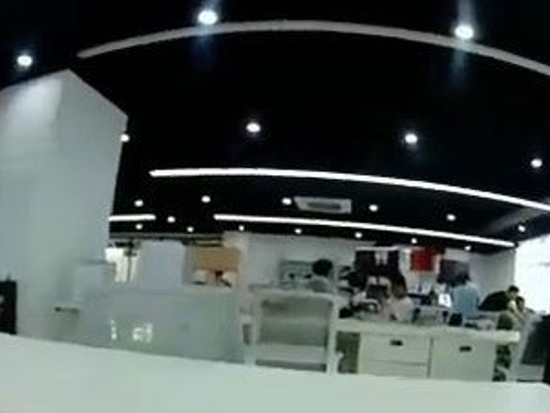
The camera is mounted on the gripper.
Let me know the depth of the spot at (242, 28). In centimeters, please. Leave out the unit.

249.7

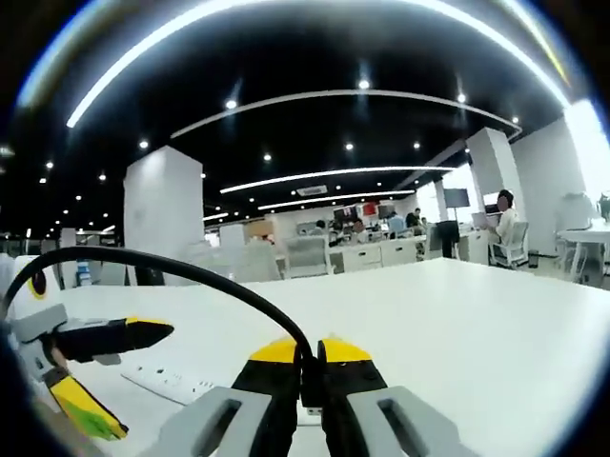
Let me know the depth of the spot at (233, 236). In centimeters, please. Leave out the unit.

212.9

